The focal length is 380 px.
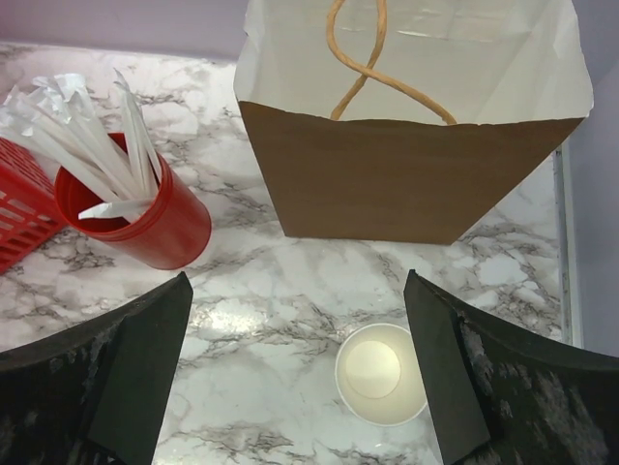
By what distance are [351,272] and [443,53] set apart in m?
0.259

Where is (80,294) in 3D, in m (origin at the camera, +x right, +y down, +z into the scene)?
(-0.294, 0.076, 0.479)

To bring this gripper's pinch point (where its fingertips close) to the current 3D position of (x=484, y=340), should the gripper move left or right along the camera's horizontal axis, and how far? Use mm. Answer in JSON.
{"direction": "right", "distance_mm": 44}

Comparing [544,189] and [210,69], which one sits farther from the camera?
[210,69]

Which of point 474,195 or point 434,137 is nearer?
point 434,137

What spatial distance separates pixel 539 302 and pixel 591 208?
14.4 centimetres

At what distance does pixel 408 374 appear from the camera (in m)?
0.406

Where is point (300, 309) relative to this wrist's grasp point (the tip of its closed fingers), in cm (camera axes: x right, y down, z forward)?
(-0.8, 7.1, 31.2)

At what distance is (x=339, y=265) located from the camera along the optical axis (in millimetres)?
475

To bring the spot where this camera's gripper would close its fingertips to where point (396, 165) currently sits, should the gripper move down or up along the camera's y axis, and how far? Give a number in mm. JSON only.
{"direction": "up", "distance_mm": 71}

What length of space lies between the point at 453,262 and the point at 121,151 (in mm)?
394

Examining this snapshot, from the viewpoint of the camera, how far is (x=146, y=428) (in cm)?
10.8

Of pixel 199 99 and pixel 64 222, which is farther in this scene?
pixel 199 99

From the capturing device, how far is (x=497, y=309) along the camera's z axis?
1.479 feet

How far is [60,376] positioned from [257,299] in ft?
1.308

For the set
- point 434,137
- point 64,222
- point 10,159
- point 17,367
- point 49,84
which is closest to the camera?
point 17,367

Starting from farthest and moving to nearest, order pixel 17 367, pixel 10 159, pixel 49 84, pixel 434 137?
pixel 10 159, pixel 49 84, pixel 434 137, pixel 17 367

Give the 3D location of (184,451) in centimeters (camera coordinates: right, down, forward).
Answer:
(-14.3, 24.3, 42.0)

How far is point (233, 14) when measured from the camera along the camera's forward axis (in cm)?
50.7

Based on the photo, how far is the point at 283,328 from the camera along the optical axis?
456 millimetres

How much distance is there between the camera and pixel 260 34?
10.15 inches

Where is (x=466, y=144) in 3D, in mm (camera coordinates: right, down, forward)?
(101, -59, 247)

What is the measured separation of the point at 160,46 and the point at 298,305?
1.487 feet

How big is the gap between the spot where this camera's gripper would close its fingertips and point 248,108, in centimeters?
13.5

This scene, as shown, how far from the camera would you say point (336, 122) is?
23.4 centimetres

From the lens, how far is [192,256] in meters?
0.476

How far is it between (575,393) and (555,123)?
21.8cm
